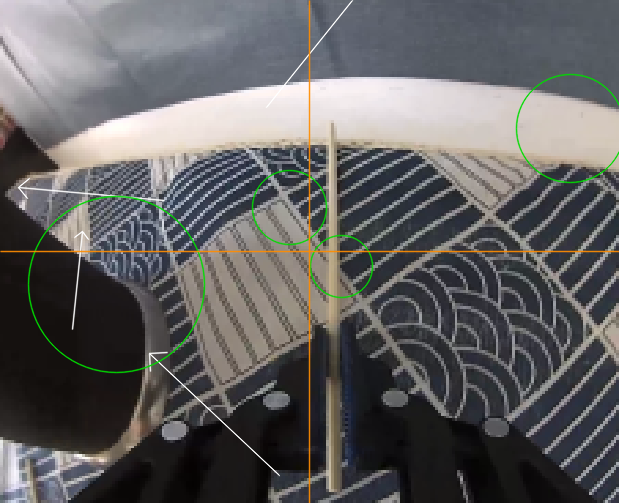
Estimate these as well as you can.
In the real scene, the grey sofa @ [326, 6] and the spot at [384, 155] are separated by 9.9 centimetres, point to point.
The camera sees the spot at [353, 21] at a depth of 16.0 centimetres.
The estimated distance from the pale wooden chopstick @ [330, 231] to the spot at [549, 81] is 16.7 centimetres.
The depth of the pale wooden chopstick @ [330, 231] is 15.3 centimetres.
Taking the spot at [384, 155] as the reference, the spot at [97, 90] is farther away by 10.1 centimetres.
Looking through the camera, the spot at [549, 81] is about 14.2 centimetres away.
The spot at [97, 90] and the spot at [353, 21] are 28.2 centimetres apart.
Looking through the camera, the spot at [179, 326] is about 15.5 centimetres away.
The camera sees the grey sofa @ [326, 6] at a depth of 15.5 centimetres.
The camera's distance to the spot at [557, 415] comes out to 8.6 centimetres.
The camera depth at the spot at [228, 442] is 6.2 centimetres.
